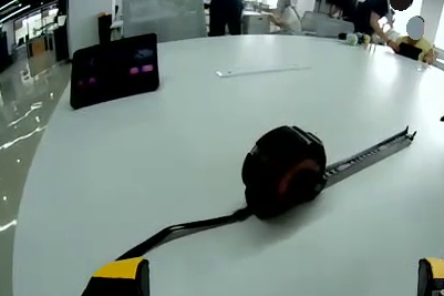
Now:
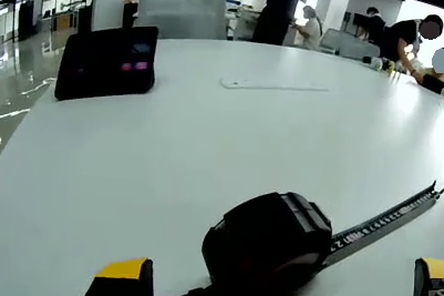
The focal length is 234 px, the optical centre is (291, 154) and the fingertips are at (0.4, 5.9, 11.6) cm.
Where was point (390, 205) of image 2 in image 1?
[370, 145]
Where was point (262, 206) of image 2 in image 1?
[277, 134]
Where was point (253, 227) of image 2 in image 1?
[275, 146]
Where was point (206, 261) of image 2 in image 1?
[244, 182]
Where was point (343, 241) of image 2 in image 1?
[337, 169]
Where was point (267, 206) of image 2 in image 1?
[280, 134]
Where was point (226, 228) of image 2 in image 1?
[258, 152]
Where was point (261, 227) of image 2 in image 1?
[280, 145]
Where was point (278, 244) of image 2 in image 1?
[290, 155]
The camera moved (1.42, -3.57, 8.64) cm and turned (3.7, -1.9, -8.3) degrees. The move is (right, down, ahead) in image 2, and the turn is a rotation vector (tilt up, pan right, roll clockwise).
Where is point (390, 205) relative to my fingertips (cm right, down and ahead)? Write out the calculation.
In image 1: (370, 145)
Lens distortion: too large to triangulate
Depth by eye ≈ 29.5 cm
Right of the camera ≈ 13.4 cm
Down from the camera ≈ 7.0 cm
Offset = (right, down, depth) - fingertips = (13.4, 7.0, 29.5) - (0.4, 5.9, 11.6) = (13.0, 1.1, 17.9) cm
Would the fingertips close on that exact spot? no
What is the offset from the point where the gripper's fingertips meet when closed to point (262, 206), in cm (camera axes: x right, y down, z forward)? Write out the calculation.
In image 1: (277, 134)
Lens distortion: small
Corrected for the turn = (277, 134) rotated by (-3.7, 1.9, 8.3) degrees = (287, 148)
Disparity in y = 148 - 206 = -58 px
Pixels from centre = 148 - 154 = -6 px
Depth = (focal length × move down - pixels from centre × move ahead) / disparity = (234 × (-3.57) - (-6) × 8.64) / (-58) = (-835.38 - (-51.84)) / (-58) = -783.54 / (-58) = 13.5 cm
Right of the camera = (x - centre x) × depth / focal length = (262 - 291) × 13.5 / 234 = -1.7 cm
Down from the camera = (y - centre y) × depth / focal length = (206 - 154) × 13.5 / 234 = 3.0 cm
Offset = (right, down, depth) - fingertips = (-1.7, 3.0, 13.5) - (0.4, 5.9, 11.6) = (-2.1, -2.9, 1.9) cm
Would the fingertips close on that exact spot? no
